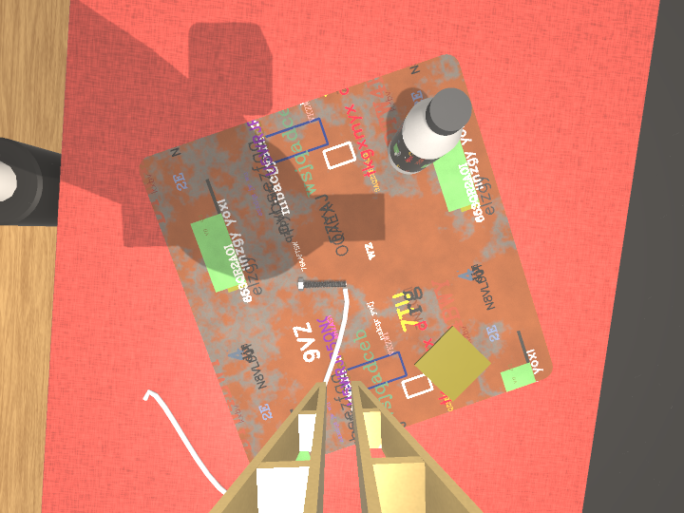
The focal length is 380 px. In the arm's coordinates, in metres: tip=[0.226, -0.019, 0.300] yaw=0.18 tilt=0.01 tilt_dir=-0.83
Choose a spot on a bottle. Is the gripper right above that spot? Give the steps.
Bottle: at (429, 130)
Going straight down, the gripper lands at: (334, 284)
Gap right in the image: about 0.075 m
Gap up in the image: about 0.132 m
Image right, in the arm's axes = (cos(yaw), sin(yaw)) = (cos(0.18), sin(0.18)) = (0.984, 0.179)
Image up, in the arm's axes = (-sin(yaw), cos(yaw)) = (-0.179, 0.984)
Move = gap right * image right + gap up * image up = 0.075 * (0.984, 0.179) + 0.132 * (-0.179, 0.984) = (0.050, 0.143) m
New position = tip + move = (0.226, -0.019) + (0.050, 0.143) = (0.276, 0.124) m
Length of the move = sqrt(0.050^2 + 0.143^2) = 0.151 m
Lined up (within 0.02 m)? 0.151 >= 0.02, so no
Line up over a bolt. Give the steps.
Bolt: at (319, 284)
Going straight down, the gripper lands at: (334, 284)
Gap right in the image: about -0.016 m
Gap up in the image: about 0.000 m
Image right, in the arm's axes = (cos(yaw), sin(yaw)) = (cos(0.18), sin(0.18)) = (0.984, 0.179)
Image up, in the arm's axes = (-sin(yaw), cos(yaw)) = (-0.179, 0.984)
Move = gap right * image right + gap up * image up = -0.016 * (0.984, 0.179) + 0.000 * (-0.179, 0.984) = (-0.016, -0.003) m
New position = tip + move = (0.226, -0.019) + (-0.016, -0.003) = (0.210, -0.022) m
Length of the move = sqrt((-0.016)^2 + (-0.003)^2) = 0.016 m
Lined up already (within 0.02 m)? 0.016 < 0.02, so yes
